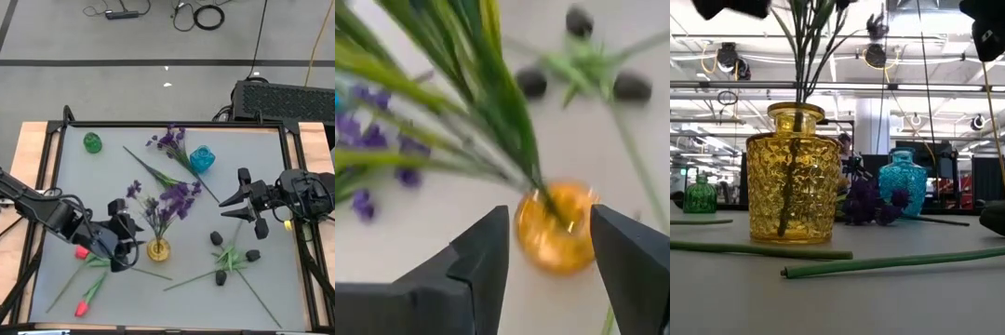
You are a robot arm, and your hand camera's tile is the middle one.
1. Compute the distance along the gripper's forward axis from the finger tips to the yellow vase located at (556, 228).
88 mm more.
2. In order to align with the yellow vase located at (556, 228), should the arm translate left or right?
Pretty sure it's right.
